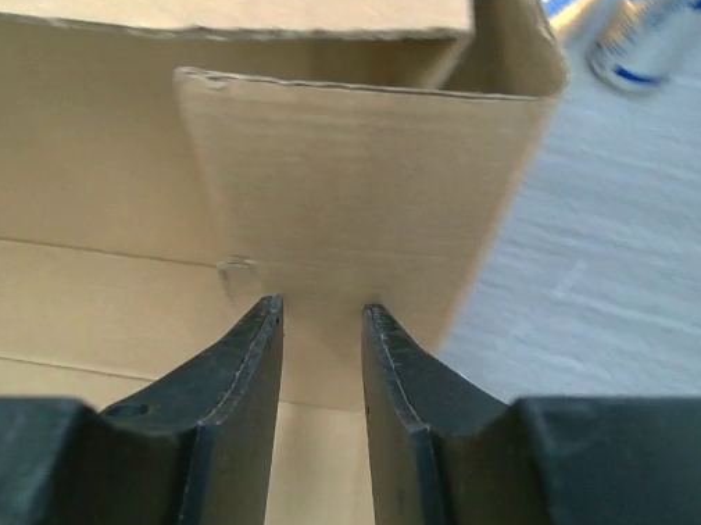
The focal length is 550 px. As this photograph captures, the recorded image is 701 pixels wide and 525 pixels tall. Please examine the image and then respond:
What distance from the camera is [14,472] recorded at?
0.103 feet

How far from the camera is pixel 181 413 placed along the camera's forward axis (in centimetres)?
7.4

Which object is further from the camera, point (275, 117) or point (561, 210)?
point (561, 210)

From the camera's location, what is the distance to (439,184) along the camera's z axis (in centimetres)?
10.9

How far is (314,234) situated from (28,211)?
0.566 ft

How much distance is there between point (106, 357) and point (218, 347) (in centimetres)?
16.7

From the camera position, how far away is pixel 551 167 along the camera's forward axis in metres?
0.318

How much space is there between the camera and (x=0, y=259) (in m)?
0.261

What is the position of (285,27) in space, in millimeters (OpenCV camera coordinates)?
(-11, -41, 93)

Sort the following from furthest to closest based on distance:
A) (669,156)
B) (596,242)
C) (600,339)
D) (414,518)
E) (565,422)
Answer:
(669,156)
(596,242)
(600,339)
(414,518)
(565,422)

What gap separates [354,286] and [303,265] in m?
0.016

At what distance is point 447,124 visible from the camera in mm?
95

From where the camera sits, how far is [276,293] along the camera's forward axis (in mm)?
153

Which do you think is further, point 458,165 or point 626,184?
point 626,184

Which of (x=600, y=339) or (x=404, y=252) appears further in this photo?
(x=600, y=339)

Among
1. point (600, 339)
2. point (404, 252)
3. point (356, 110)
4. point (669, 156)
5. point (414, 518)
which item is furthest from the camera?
point (669, 156)

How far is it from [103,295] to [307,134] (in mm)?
197

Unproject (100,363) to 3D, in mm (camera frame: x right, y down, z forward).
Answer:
(-115, 46, 246)

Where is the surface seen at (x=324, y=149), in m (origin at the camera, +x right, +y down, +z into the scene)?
(-0.005, -0.022, 0.103)

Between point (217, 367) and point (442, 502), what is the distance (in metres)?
0.051

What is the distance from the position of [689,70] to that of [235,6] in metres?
0.369

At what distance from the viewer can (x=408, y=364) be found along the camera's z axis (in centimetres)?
9.9

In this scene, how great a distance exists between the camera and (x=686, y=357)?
0.904 feet
